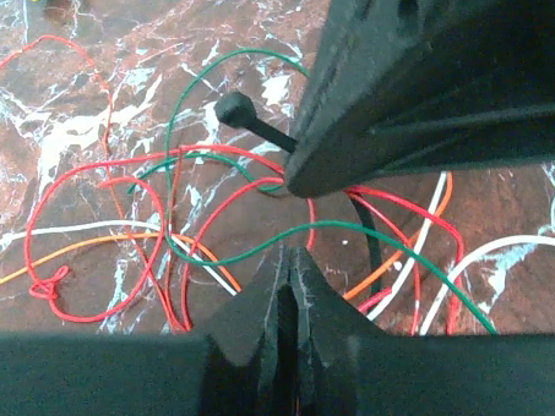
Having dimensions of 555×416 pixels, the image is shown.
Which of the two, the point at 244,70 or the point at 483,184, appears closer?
the point at 483,184

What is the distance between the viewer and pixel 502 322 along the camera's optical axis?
173 mm

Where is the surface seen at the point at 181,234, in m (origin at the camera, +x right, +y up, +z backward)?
(-0.045, -0.012, -0.230)

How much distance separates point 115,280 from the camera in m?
0.23

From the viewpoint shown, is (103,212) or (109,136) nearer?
(103,212)

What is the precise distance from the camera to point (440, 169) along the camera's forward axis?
0.428 ft

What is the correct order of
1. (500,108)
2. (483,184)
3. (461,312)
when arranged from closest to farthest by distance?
(500,108)
(461,312)
(483,184)

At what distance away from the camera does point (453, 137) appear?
12.5cm

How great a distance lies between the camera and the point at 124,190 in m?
0.25

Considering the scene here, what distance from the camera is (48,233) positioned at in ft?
0.83

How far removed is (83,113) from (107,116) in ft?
0.06

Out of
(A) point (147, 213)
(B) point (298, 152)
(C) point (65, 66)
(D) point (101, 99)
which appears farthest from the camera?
(C) point (65, 66)

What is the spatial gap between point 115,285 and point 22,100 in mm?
167

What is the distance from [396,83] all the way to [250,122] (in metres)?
0.04

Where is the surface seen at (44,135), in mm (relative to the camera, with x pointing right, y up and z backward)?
(-141, 44, -293)

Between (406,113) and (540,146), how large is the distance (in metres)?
0.03

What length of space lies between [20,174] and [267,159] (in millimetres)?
151

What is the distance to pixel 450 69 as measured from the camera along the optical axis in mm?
99

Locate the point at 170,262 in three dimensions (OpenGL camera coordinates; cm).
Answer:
(-4.9, -2.5, -22.4)

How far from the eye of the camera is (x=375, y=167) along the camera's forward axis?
13.6 cm

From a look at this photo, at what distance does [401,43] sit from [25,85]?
12.36 inches

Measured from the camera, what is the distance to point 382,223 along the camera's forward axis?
205 mm

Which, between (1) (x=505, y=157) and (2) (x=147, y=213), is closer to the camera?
(1) (x=505, y=157)
